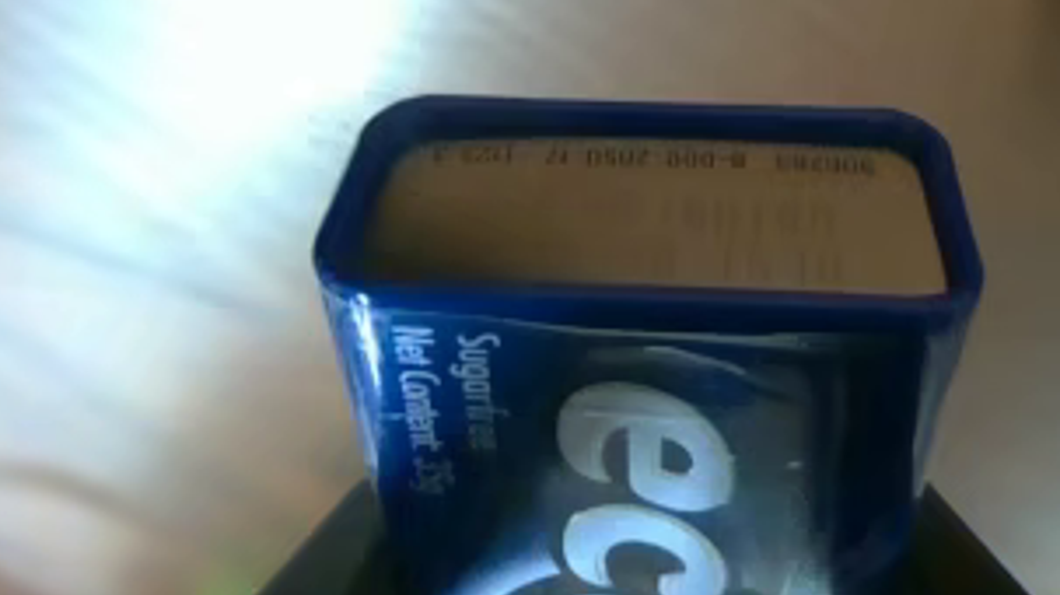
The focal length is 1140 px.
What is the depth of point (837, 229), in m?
0.07
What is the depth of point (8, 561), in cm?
33.3
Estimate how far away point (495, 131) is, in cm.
7.7
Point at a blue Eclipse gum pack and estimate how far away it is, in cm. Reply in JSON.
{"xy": [655, 288], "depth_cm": 6.4}
